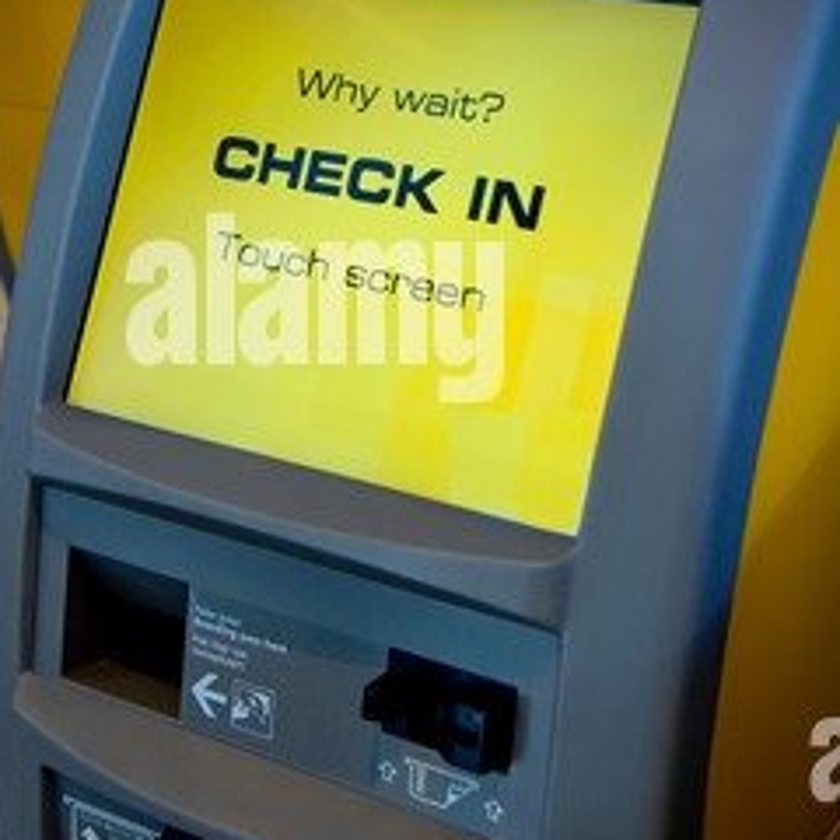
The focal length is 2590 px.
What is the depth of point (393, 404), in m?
1.359
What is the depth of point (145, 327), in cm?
143.3
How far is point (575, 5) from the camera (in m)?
1.316
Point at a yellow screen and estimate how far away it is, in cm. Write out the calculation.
Position in the image: (383, 225)
Endpoints: (89, 316), (663, 141)
Span in the image = √((663 − 89)² + (316 − 141)²) = 600 px
Physical span ≈ 31.7 cm
Distance from the camera = focal length × physical span ÷ span in the image = 2590 × 31.7 ÷ 600 = 136.8 cm
